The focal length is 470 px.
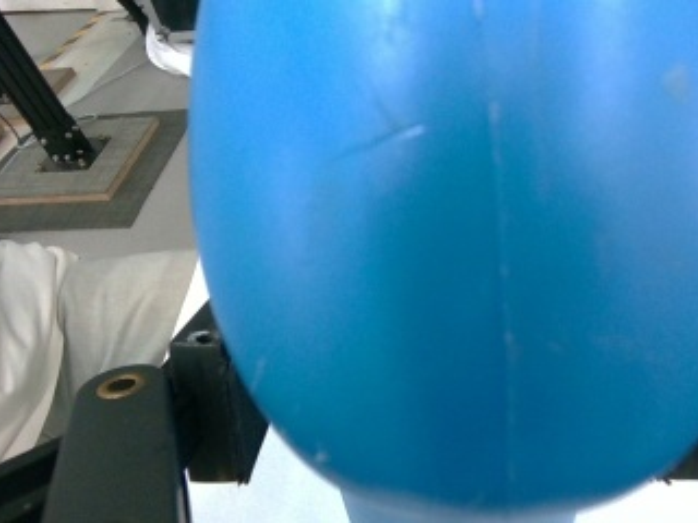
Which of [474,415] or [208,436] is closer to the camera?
[474,415]

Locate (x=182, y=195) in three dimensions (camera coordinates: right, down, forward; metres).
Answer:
(-0.451, -0.181, 1.333)

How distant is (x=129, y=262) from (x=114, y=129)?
133.1 cm

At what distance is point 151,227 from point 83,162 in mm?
396

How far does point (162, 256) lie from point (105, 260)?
5.3cm

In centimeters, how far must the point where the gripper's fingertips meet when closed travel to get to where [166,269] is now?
36.6

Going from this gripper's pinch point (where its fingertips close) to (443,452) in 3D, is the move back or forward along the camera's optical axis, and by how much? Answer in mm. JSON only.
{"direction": "back", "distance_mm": 62}

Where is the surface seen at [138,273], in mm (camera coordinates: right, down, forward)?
(-183, 10, 430)

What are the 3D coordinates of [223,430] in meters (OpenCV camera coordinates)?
(-0.020, 0.027, 0.078)

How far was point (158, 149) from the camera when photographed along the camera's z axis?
1.510 m

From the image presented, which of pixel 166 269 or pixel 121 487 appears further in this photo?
pixel 166 269

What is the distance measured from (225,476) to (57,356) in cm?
36.9

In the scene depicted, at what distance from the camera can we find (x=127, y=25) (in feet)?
7.507

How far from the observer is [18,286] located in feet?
1.287

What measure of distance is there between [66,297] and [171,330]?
9.1 cm

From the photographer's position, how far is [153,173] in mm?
1423

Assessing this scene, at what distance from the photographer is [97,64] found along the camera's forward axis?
2.015 metres

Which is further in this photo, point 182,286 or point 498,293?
point 182,286

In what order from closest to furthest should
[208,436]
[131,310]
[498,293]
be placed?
[498,293] < [208,436] < [131,310]

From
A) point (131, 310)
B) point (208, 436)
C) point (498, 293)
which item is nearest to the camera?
point (498, 293)

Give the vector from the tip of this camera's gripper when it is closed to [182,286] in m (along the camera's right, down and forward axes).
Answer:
(-0.161, 0.013, 0.309)

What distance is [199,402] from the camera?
7.8 centimetres

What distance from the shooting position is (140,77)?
187.8 centimetres

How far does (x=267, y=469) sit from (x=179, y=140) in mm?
1504

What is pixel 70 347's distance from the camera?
15.67 inches

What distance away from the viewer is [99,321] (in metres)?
0.404
